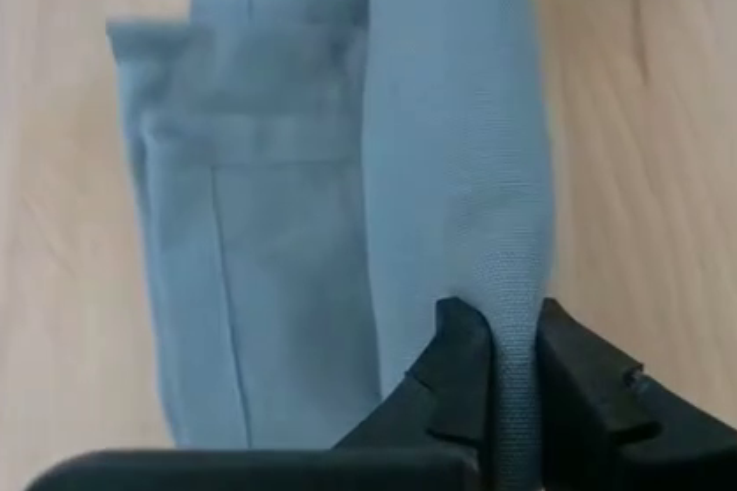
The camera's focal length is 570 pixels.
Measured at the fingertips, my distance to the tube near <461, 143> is 3.7 cm.
